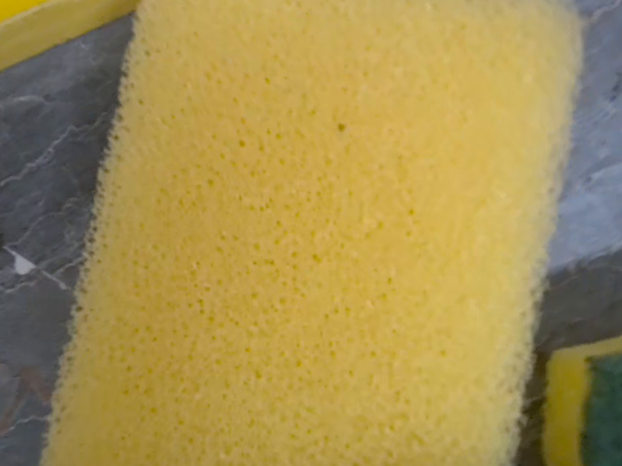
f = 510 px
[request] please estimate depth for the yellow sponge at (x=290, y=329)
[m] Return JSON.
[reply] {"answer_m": 0.075}
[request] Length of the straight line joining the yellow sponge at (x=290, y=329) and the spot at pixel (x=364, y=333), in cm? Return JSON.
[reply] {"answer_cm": 1.1}
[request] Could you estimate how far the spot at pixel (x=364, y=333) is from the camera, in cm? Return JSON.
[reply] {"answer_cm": 7.5}
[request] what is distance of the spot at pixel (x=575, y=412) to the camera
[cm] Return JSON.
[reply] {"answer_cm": 8.7}
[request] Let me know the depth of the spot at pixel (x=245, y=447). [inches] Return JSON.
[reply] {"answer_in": 2.8}
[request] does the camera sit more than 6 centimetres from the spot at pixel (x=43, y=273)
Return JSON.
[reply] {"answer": true}
